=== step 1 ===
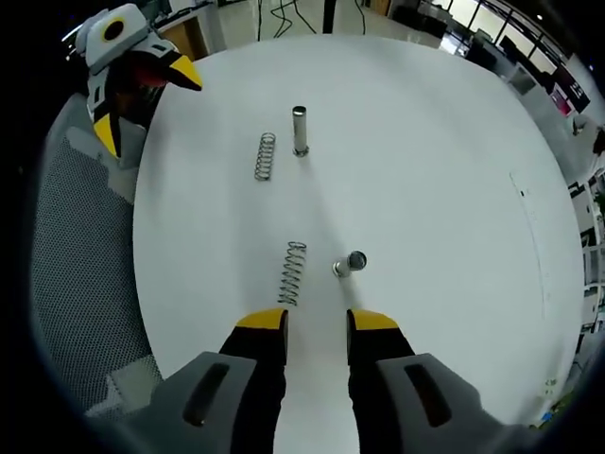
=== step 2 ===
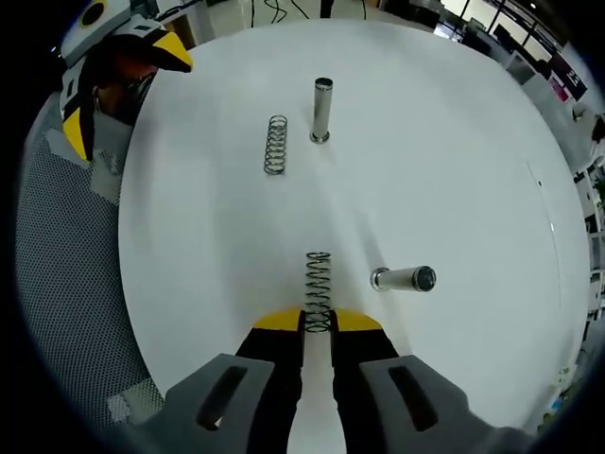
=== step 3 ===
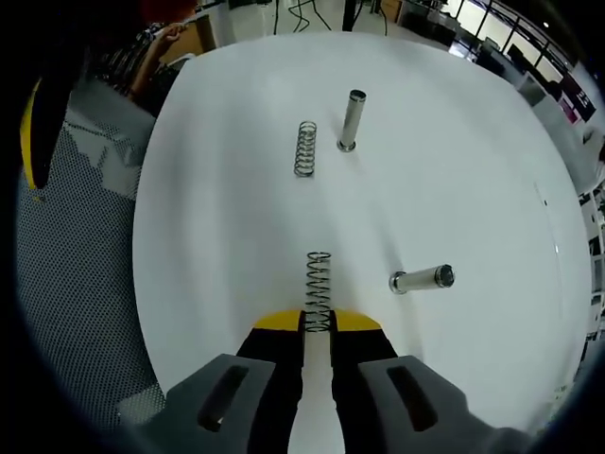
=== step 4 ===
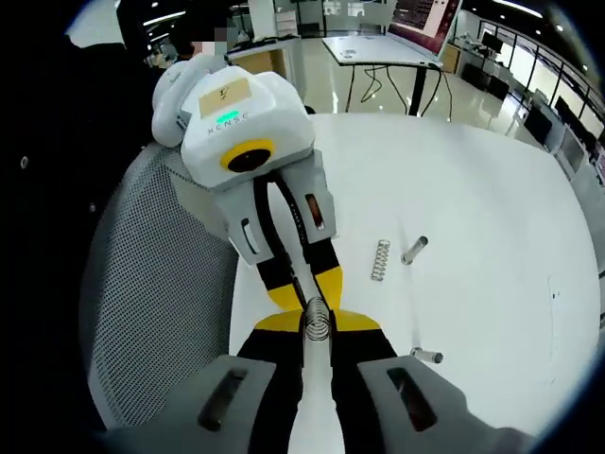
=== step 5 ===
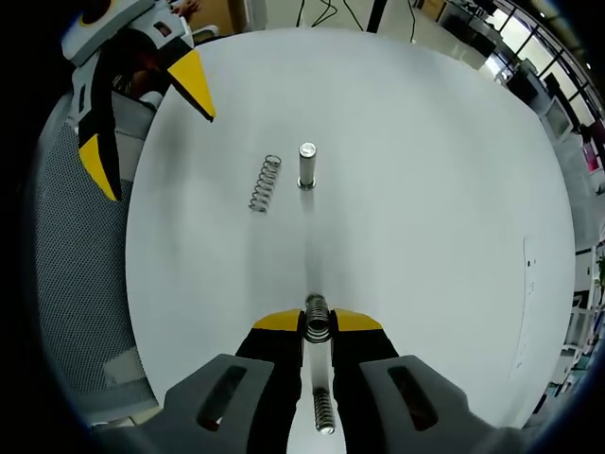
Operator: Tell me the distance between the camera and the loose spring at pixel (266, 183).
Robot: 179 mm
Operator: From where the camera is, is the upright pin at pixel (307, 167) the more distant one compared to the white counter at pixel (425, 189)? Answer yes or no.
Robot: no
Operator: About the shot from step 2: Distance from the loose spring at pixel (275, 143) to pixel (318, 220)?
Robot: 76 mm
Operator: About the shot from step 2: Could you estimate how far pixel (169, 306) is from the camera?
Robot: 120 mm
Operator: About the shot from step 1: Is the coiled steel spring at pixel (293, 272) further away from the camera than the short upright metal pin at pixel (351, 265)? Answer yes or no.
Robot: yes
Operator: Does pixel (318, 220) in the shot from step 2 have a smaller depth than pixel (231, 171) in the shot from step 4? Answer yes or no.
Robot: no
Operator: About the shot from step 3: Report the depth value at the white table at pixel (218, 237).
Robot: 142 mm
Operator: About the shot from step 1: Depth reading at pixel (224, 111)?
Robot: 225 mm
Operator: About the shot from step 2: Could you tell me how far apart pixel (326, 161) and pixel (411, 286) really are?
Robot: 113 mm
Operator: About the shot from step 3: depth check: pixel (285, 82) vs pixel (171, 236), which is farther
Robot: pixel (285, 82)
